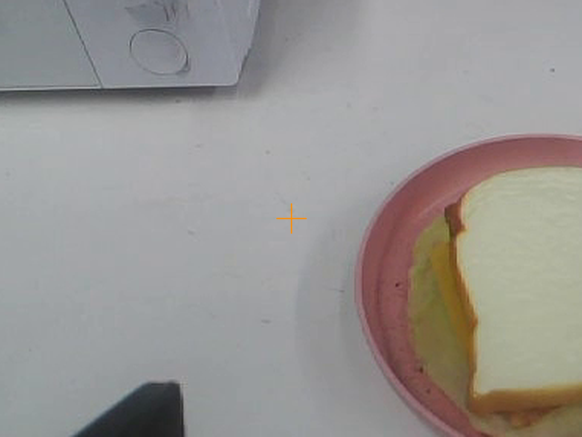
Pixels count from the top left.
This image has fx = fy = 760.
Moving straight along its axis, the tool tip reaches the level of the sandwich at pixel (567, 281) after 229 millimeters.
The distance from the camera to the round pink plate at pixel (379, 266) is 420 millimeters.
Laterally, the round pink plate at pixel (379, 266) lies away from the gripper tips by 9 millimeters left.
